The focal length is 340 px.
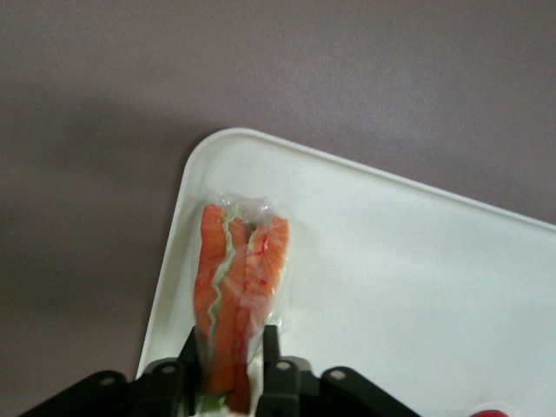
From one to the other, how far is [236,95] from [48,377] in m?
0.231

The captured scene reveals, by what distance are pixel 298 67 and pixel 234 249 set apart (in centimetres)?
11.3

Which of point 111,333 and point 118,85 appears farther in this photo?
point 111,333

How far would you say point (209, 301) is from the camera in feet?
0.496

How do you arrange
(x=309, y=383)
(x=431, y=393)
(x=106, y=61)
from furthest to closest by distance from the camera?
(x=431, y=393) → (x=106, y=61) → (x=309, y=383)

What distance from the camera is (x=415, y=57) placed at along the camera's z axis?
0.203m

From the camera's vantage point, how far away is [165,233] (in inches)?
8.48

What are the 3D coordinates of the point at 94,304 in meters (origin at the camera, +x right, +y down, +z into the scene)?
(-0.124, 0.061, 0.223)

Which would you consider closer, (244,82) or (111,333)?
(244,82)

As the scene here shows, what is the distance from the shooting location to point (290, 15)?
191mm

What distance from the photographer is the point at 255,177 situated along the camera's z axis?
209mm

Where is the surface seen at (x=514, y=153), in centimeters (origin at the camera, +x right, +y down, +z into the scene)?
(15.7, -4.0, 22.4)

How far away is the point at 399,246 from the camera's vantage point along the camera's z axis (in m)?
0.230

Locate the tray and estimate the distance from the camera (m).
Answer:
[416,260], 0.234 m

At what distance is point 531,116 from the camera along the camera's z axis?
21.8 cm

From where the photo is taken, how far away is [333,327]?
24.1 centimetres

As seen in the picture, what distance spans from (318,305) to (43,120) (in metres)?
0.205

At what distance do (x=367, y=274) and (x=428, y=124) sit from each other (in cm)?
10.7

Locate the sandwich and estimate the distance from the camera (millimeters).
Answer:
[239,294], 152 millimeters
